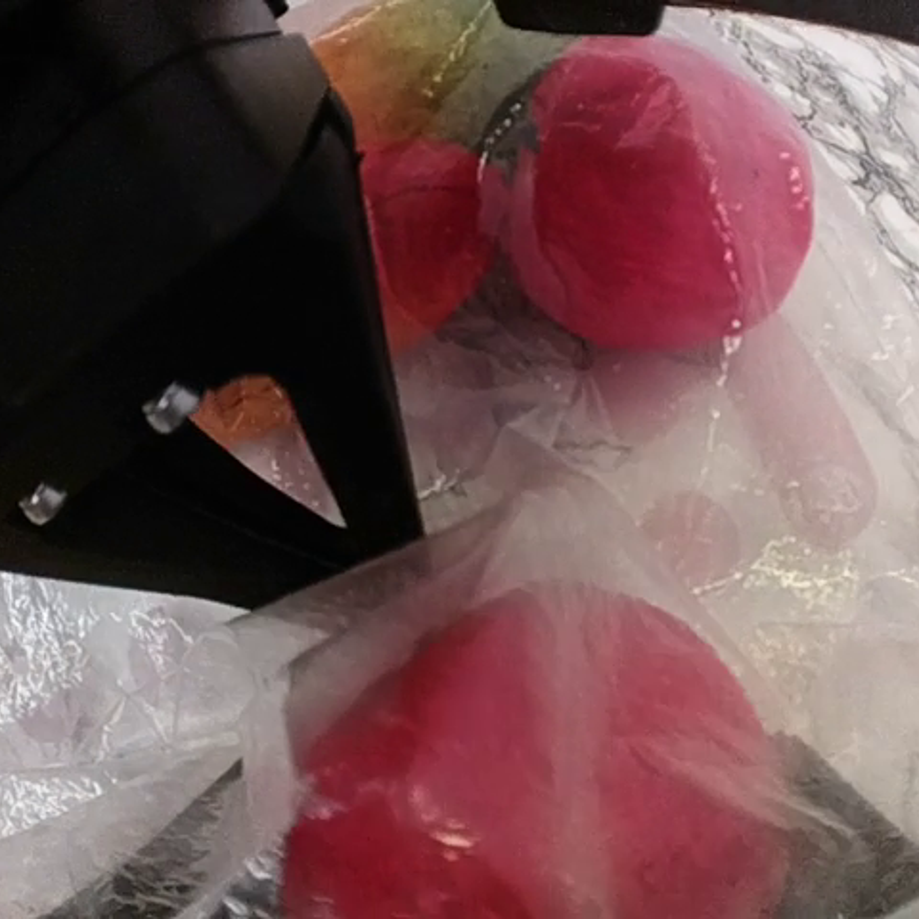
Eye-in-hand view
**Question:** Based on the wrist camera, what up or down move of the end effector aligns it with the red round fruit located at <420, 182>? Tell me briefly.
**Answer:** Should be 8.1 centimetres up.

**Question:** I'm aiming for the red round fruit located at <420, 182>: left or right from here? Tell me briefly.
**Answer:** Left, no doubt.

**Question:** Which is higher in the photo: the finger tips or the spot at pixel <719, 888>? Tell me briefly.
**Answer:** In the photo, the finger tips appear higher than the spot at pixel <719, 888>.

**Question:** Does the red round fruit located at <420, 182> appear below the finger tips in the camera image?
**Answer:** No.

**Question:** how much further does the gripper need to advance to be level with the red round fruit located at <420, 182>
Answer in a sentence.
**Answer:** I'd say 8.0 centimetres.

